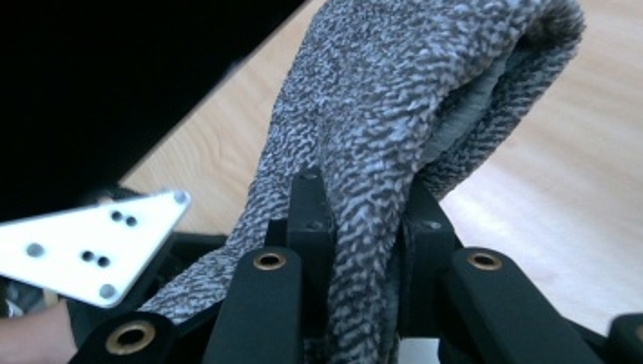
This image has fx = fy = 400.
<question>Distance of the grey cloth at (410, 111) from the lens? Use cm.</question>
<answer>It's about 8 centimetres away.</answer>
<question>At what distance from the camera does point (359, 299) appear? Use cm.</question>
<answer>The depth is 8 centimetres.</answer>
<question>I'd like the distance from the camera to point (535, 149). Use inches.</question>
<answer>Roughly 10 inches.</answer>
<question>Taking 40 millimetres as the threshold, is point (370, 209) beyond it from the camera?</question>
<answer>Yes.</answer>
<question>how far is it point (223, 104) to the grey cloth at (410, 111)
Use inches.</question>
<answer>Around 15 inches.</answer>
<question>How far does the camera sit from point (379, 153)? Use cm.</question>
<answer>About 8 centimetres from the camera.</answer>
